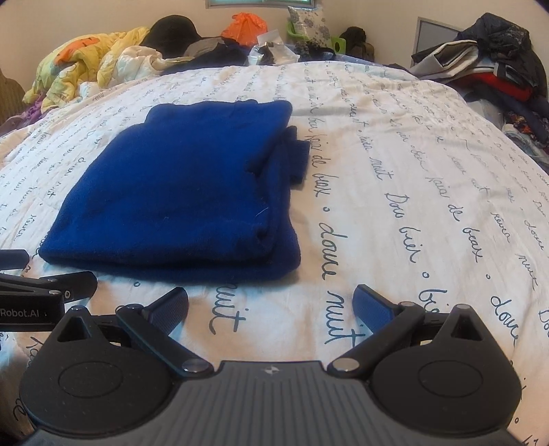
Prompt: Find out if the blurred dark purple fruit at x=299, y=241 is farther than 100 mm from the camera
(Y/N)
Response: I can't tell, because I don't see any blurred dark purple fruit.

